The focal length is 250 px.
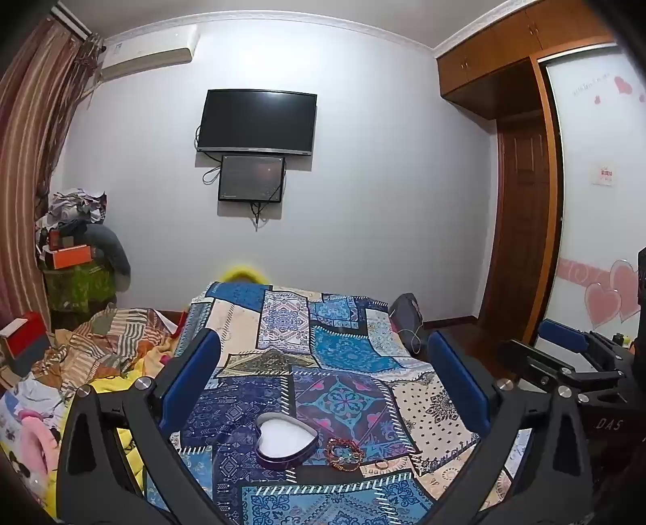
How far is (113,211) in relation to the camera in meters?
1.265

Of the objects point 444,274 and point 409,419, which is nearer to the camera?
point 409,419

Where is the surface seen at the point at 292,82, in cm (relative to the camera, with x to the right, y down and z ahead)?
(-21.5, -122.2, 138.1)

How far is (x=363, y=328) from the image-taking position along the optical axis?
90.1cm

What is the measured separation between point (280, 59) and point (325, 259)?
4.935 feet

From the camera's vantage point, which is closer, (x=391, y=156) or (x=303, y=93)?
(x=303, y=93)

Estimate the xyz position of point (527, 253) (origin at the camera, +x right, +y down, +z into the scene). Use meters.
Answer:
(1.660, -0.055, 1.528)

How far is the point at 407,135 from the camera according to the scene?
5.342ft

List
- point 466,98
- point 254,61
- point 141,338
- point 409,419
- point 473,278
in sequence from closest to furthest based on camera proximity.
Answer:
point 409,419 → point 141,338 → point 254,61 → point 466,98 → point 473,278

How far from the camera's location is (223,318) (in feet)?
2.404

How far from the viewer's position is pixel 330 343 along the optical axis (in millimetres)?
785

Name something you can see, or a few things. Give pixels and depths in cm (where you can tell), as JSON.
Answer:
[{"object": "wardrobe", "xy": [525, 182], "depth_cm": 150.2}, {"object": "patchwork cloth", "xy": [347, 347], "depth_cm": 79.7}, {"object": "heart-shaped purple tin", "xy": [286, 440], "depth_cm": 29.9}, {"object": "small ring", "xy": [380, 465]}]

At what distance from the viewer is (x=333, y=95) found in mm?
1458

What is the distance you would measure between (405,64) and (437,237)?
4.921 feet

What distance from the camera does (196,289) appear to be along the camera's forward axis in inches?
60.15

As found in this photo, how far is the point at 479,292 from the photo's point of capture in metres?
2.066

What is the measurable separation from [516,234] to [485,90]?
121.7 cm

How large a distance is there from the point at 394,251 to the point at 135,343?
170.2 centimetres
